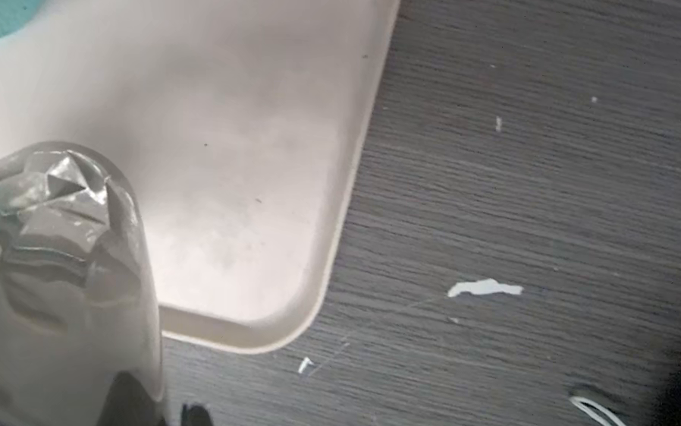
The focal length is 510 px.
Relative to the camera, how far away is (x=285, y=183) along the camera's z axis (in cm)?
23.5

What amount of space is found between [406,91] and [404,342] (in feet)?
0.361

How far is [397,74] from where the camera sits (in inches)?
9.36

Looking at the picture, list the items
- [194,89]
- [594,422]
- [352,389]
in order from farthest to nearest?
[594,422] > [352,389] > [194,89]

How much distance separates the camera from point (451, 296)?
10.59 inches

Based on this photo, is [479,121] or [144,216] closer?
[144,216]

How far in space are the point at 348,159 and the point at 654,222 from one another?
14.3cm

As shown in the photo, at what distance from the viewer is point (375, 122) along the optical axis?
24.0cm

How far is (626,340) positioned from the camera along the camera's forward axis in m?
0.295

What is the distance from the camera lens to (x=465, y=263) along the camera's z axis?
0.267 meters

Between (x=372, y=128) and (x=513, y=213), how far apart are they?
7.5cm

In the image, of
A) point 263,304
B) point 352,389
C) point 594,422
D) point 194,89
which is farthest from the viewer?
point 594,422

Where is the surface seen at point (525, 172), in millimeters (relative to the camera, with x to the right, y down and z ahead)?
(78, -19, 263)

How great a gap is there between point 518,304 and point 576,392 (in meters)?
0.050

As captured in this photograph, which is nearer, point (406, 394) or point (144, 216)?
point (144, 216)

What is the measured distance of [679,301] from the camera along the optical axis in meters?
0.296

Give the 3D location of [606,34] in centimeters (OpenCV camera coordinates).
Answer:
(11.1, -7.5, 25.7)

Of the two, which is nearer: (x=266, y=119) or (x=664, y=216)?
(x=266, y=119)

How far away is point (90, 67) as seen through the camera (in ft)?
0.653

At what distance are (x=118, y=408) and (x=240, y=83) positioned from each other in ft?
0.536

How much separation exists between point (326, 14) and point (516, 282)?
0.478ft

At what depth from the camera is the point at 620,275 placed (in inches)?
11.27

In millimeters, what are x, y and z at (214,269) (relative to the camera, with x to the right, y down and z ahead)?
(-59, 24, 236)
